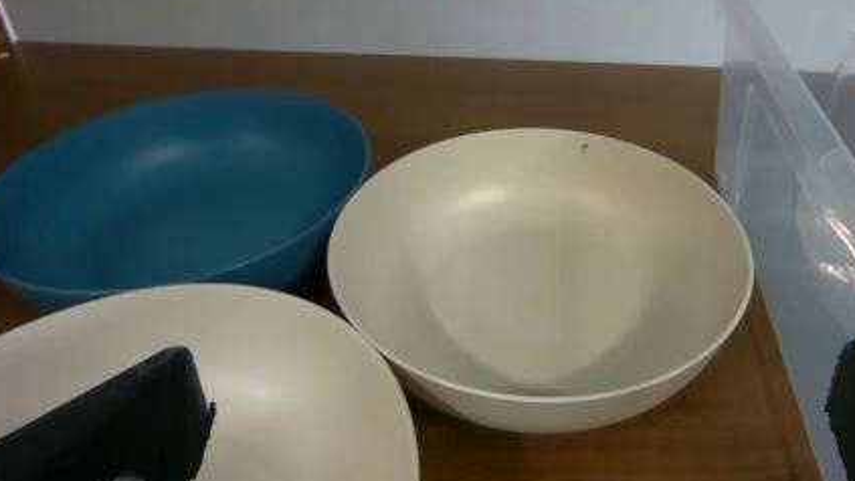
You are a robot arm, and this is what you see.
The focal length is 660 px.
### If the gripper is at the image centre, which way, right or left, must it move in the image to get away from the blue plate at (188, 190)?
right

### Which border of the frame, right or left, lies furthest from the blue plate at (188, 190)?
right

